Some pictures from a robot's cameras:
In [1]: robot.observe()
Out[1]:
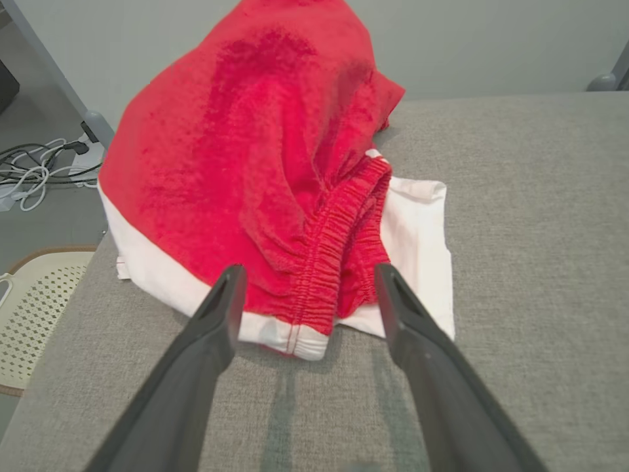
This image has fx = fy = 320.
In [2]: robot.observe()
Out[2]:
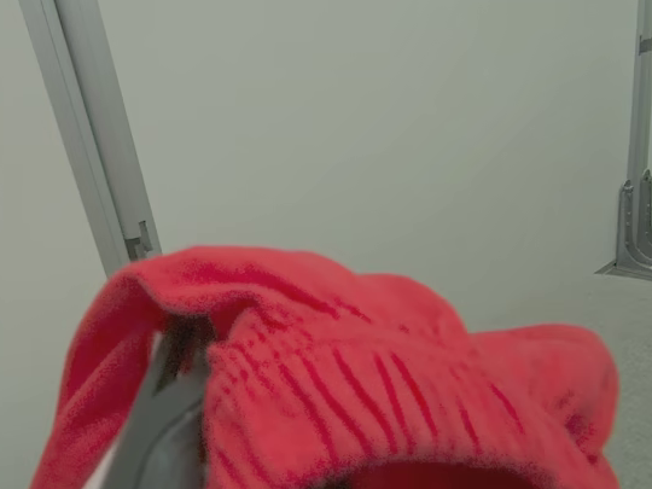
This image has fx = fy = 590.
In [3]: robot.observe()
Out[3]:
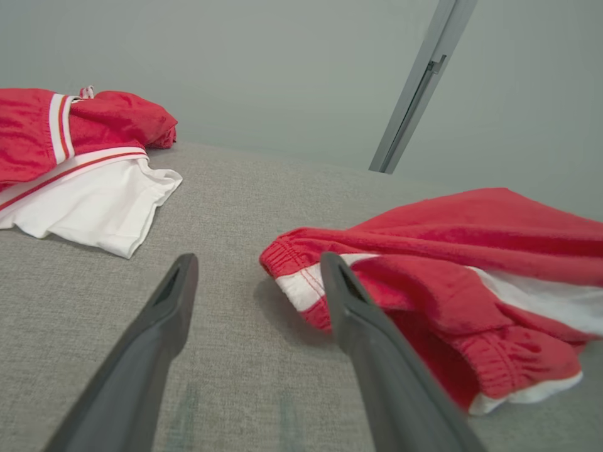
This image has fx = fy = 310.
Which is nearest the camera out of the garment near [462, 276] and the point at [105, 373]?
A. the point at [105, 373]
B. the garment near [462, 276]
A
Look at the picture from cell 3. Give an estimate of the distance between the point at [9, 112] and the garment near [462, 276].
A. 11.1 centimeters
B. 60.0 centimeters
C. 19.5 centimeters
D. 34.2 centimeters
D
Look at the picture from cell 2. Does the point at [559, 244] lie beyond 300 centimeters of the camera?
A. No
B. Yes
A
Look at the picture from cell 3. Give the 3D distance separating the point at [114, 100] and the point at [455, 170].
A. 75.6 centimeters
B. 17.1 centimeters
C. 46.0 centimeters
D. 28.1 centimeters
A
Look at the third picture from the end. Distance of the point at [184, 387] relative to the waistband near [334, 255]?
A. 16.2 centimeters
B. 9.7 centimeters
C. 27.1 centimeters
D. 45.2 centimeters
B
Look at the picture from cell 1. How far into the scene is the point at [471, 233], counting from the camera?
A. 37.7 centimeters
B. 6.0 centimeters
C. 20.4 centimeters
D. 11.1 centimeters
C
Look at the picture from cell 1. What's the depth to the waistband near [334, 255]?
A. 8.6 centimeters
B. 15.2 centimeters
B
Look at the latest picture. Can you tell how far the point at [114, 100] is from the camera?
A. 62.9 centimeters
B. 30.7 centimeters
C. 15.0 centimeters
B
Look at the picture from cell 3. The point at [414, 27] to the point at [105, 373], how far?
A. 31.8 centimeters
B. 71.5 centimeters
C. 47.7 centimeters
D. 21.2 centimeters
B
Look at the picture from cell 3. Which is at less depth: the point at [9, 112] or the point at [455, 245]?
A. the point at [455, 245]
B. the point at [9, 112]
A
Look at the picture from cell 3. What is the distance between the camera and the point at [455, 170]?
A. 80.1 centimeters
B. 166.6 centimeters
A
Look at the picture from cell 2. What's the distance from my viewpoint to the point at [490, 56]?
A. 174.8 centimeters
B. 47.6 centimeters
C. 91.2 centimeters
C
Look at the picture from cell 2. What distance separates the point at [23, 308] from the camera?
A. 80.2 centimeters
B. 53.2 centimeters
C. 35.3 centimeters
B
